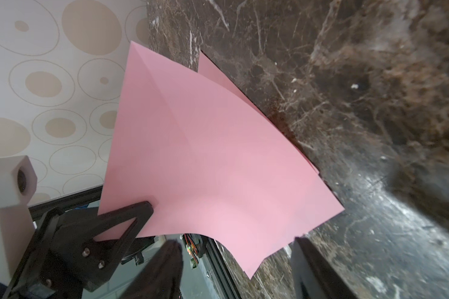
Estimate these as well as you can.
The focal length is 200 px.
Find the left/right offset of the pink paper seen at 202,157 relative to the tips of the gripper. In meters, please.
left: 0.033 m
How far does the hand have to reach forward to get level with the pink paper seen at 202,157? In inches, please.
approximately 4.0 in
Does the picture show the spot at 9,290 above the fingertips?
no
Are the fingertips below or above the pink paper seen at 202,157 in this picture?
below
